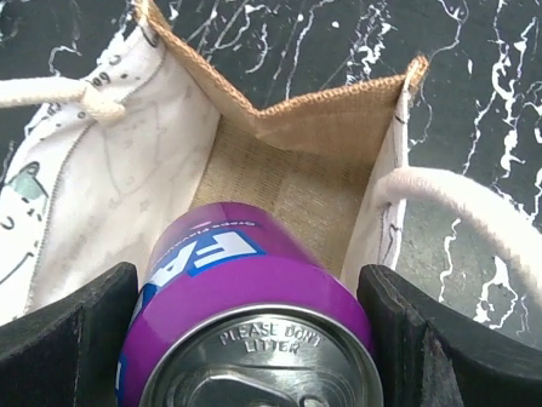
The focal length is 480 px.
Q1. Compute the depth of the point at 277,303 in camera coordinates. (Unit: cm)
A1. It's 9.8 cm away.

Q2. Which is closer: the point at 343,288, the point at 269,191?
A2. It looks like the point at 343,288 is nearer.

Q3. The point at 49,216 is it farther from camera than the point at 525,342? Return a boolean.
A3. false

